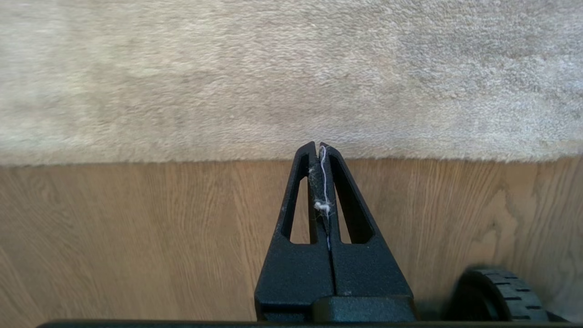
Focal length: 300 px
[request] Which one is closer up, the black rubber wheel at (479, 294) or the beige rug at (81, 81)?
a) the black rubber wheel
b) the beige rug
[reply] b) the beige rug
